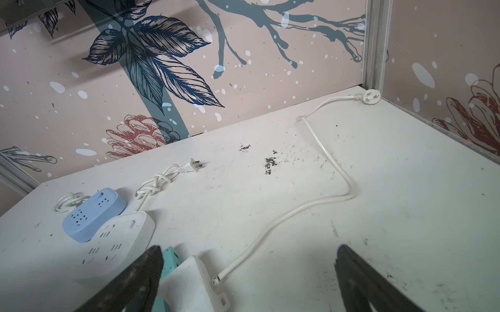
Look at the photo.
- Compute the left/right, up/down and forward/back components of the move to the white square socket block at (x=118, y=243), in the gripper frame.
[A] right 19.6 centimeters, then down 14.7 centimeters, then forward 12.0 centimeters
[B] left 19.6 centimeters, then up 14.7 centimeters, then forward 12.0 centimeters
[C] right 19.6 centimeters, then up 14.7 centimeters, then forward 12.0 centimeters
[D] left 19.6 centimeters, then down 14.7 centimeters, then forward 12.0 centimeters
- D
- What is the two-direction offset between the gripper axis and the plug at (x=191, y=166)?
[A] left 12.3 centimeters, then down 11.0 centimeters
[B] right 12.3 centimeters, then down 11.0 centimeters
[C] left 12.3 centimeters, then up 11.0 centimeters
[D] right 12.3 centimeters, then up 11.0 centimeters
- A
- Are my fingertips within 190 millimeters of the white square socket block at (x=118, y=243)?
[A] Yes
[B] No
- B
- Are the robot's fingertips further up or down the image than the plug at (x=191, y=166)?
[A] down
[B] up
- A
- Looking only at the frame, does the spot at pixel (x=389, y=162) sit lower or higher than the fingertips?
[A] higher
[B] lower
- A
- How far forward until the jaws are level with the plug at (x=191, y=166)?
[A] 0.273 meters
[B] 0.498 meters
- A
